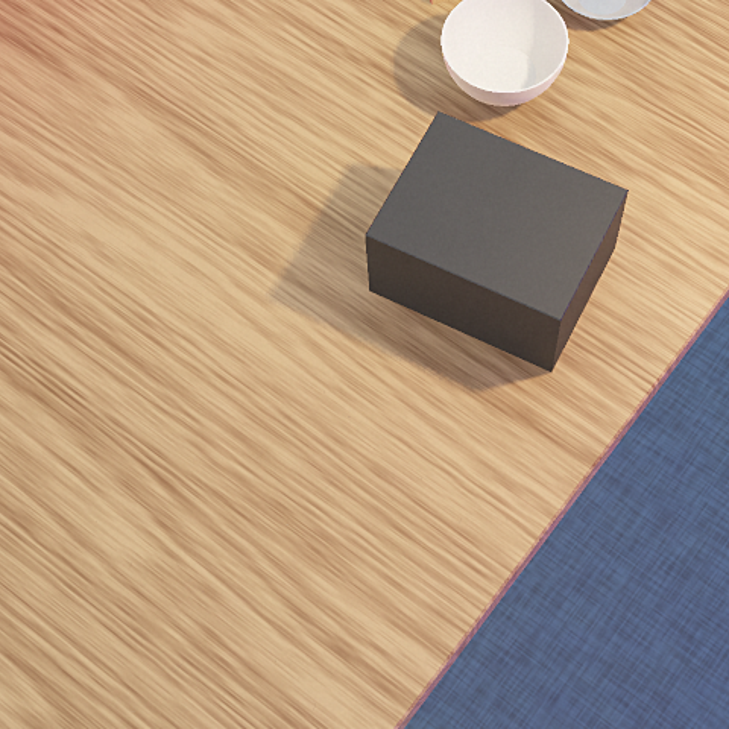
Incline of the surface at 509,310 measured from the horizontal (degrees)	90°
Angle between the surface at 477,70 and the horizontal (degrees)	2°
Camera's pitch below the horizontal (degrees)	65°
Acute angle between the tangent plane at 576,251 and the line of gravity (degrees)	90°
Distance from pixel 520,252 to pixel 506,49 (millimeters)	243 millimeters
